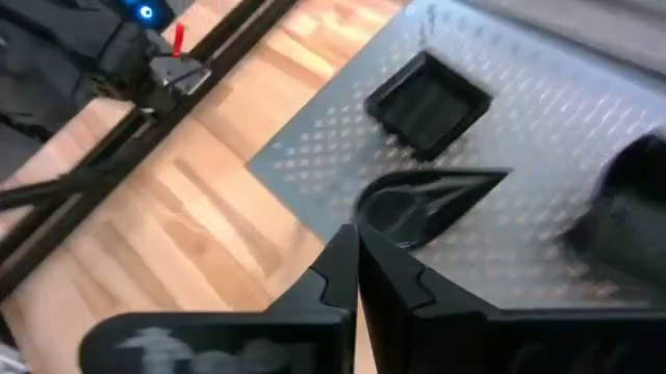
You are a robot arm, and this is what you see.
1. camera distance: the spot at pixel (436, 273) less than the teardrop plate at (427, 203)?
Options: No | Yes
Yes
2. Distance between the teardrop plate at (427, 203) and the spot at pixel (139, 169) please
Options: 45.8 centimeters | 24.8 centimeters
45.8 centimeters
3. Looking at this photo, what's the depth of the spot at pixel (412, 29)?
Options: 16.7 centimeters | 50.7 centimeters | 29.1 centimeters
29.1 centimeters
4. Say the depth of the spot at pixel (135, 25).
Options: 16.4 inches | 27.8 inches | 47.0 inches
16.4 inches
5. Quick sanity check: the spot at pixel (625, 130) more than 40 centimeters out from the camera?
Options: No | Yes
No
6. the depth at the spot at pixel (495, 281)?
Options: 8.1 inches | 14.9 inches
8.1 inches
